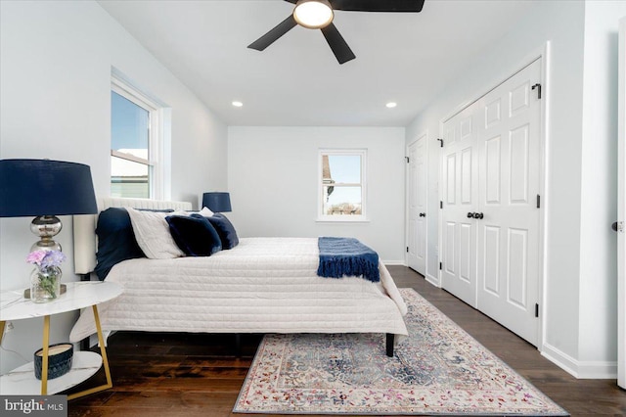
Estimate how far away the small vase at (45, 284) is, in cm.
134.4
